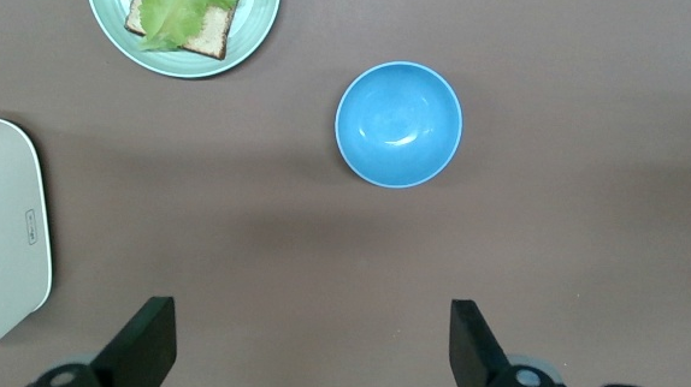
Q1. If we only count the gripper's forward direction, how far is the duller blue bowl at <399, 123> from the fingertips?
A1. 37.3 centimetres

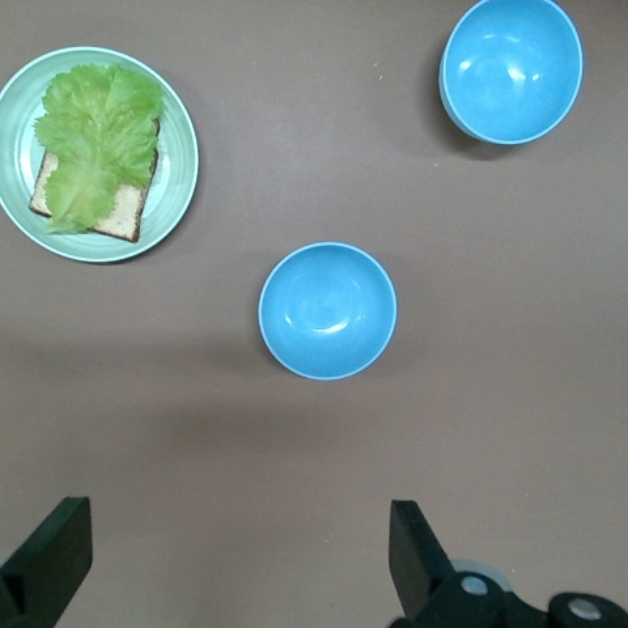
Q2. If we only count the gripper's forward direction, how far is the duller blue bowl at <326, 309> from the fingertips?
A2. 37.3 centimetres

